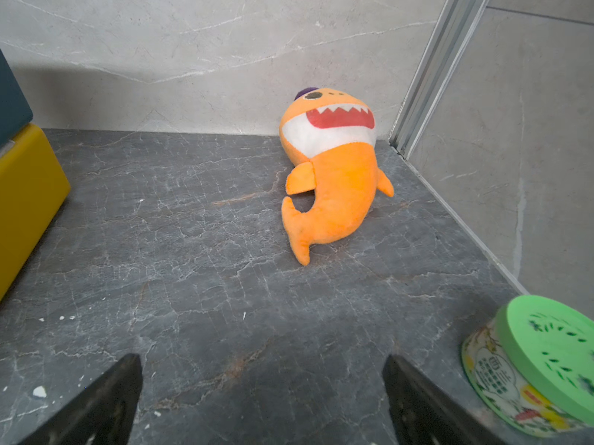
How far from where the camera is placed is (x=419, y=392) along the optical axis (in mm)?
81

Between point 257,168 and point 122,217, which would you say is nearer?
point 122,217

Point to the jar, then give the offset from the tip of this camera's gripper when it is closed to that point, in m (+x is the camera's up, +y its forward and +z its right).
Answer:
[555,366], offset (-0.026, 0.068, 0.153)

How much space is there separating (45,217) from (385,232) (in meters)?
0.344

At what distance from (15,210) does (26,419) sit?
0.475 feet

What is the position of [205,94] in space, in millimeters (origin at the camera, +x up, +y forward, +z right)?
(189, 379, -145)

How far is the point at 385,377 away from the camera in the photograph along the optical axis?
0.340 feet

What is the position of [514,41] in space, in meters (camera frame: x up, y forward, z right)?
(0.213, 0.353, 0.271)

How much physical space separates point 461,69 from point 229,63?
13.81 inches

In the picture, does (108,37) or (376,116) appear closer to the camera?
(108,37)

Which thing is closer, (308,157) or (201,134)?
(308,157)

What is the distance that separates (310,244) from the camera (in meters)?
0.260

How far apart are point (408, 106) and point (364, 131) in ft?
0.763

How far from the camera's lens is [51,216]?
21.5cm

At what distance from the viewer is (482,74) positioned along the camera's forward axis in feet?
1.275

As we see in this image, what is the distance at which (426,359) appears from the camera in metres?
0.201

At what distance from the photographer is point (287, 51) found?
0.367m

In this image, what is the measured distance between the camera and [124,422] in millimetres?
71
